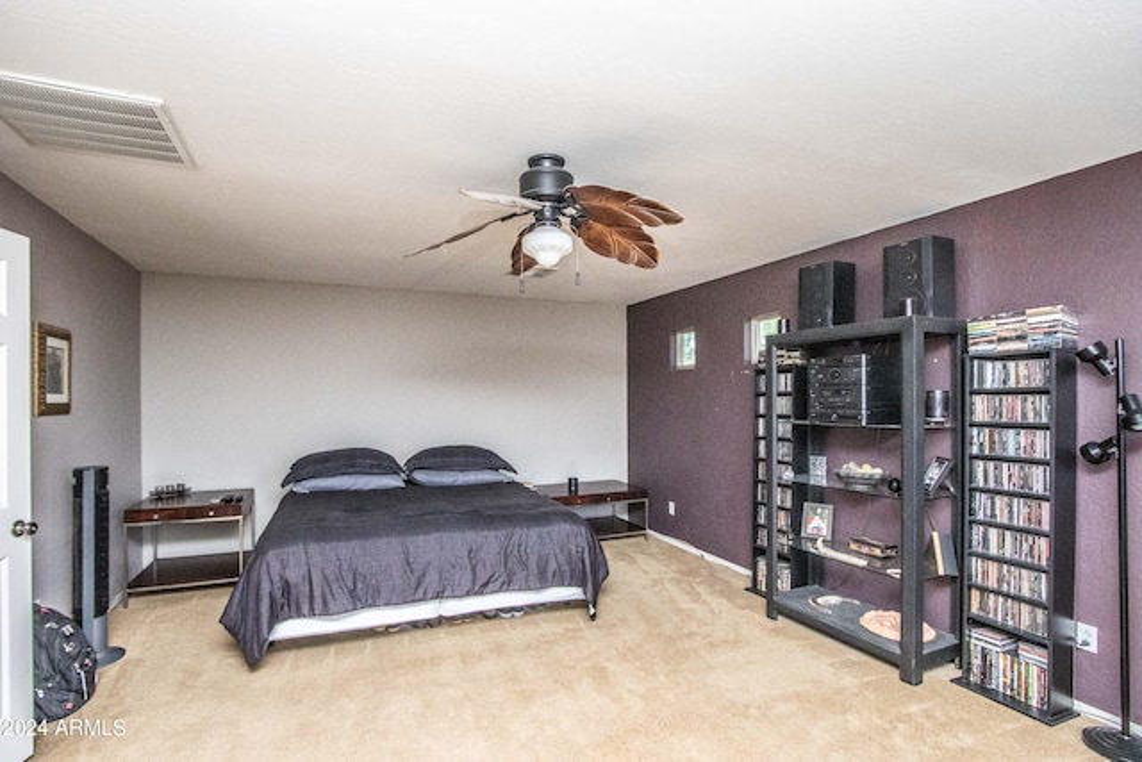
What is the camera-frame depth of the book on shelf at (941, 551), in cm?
303.4
